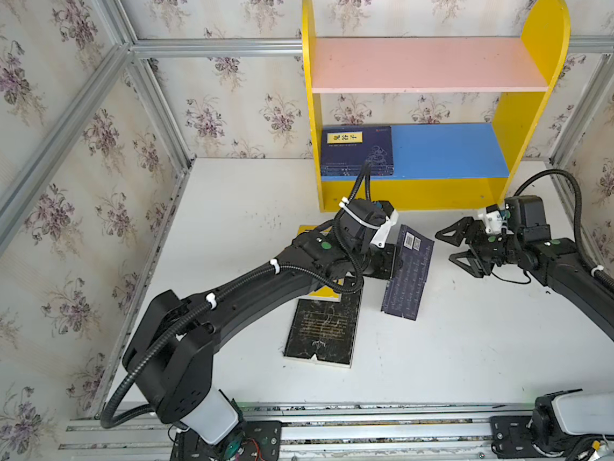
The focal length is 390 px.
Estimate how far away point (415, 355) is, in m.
0.85
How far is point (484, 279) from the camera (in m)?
0.98
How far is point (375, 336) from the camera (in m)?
0.88
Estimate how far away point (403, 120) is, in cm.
120.2
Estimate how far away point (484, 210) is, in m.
0.84
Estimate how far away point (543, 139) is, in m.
1.25
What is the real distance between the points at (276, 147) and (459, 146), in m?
0.56
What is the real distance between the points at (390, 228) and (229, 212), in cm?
55.2
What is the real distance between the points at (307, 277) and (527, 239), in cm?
38.9
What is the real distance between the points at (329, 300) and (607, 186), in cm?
81.0
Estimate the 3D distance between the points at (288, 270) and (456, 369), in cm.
50.2
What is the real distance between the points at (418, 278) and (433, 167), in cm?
30.8
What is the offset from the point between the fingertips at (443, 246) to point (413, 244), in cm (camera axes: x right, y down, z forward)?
-6.6, -0.6, -1.0
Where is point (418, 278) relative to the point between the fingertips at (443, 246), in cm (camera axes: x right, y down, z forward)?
-5.2, 7.3, 1.3
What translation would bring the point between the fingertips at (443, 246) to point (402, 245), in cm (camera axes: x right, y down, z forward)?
-9.4, -0.6, -4.2
